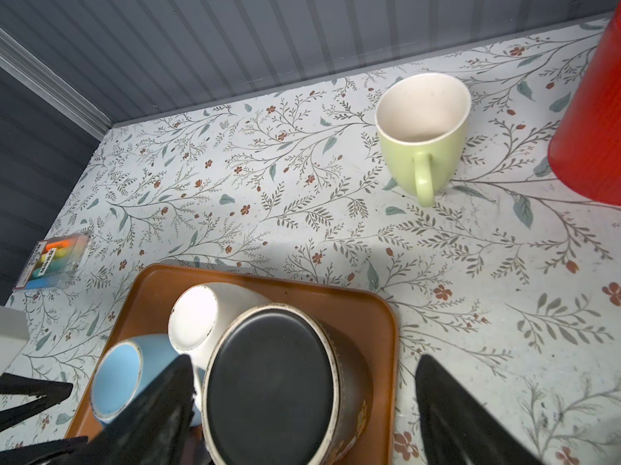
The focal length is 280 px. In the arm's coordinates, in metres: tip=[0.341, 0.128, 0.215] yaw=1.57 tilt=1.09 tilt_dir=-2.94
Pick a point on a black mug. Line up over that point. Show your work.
Black mug: at (269, 381)
Spot straight below the gripper: (381, 391)
Gap right in the image ≈ -0.059 m
Gap up in the image ≈ 0.003 m
Image right, in the arm's axes = (cos(yaw), sin(yaw)) = (cos(1.57), sin(1.57)) = (0.001, 1.000)
Image up, in the arm's axes = (-sin(yaw), cos(yaw)) = (-1.000, 0.001)
Move = gap right × image right + gap up × image up = -0.059 × (0.001, 1.000) + 0.003 × (-1.000, 0.001) = (-0.003, -0.059) m
Goal = tip + move = (0.341, 0.128) + (-0.003, -0.059) = (0.338, 0.069) m
Distance to move = √((-0.003)² + (-0.059)²) = 0.059 m
Already lined up (within 0.02 m)? 0.059 ≥ 0.02, so no
